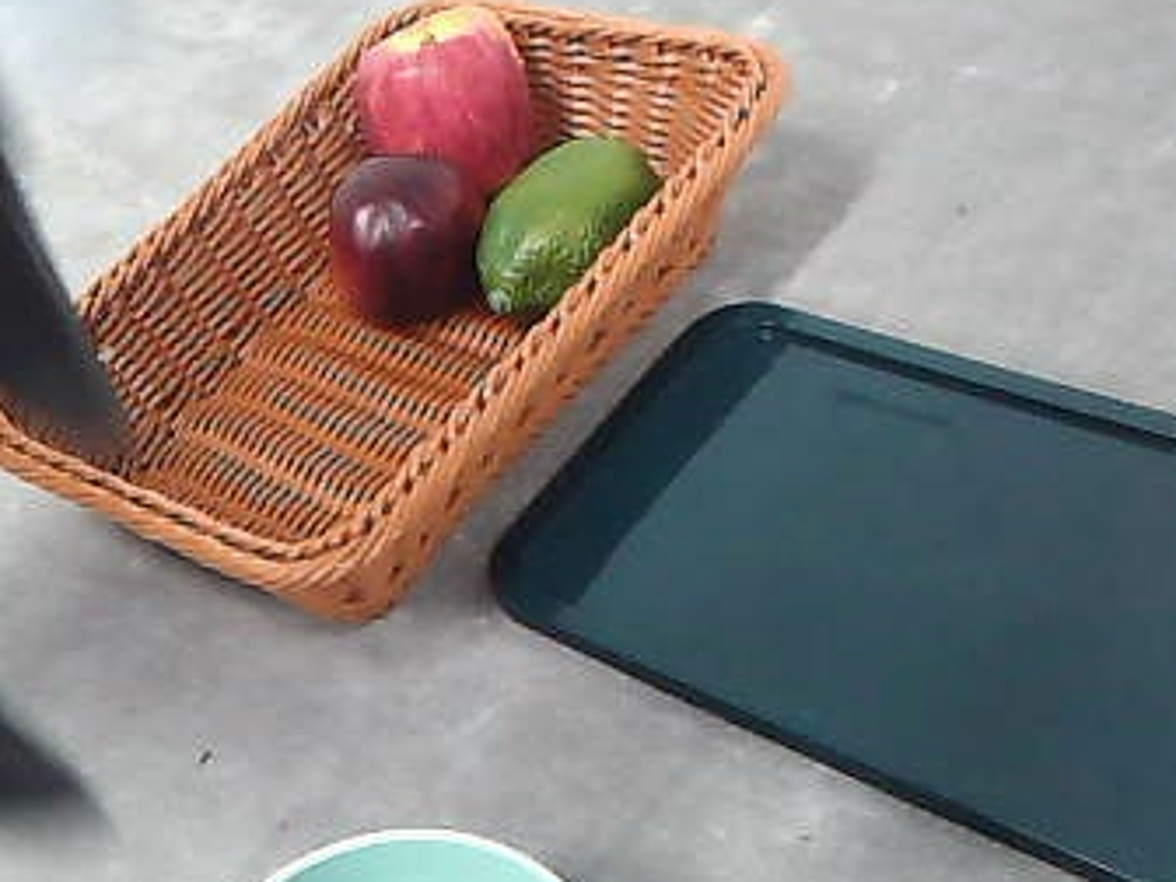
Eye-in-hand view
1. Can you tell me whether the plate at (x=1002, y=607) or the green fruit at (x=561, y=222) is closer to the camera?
The plate
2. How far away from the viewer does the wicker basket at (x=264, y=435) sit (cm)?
60.8 cm
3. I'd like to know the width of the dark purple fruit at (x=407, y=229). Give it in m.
0.054 m
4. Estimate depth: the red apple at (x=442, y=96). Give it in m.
0.604 m
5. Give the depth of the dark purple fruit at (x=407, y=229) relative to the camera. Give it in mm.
580 mm
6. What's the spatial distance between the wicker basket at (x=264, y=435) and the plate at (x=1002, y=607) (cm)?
27.5 cm
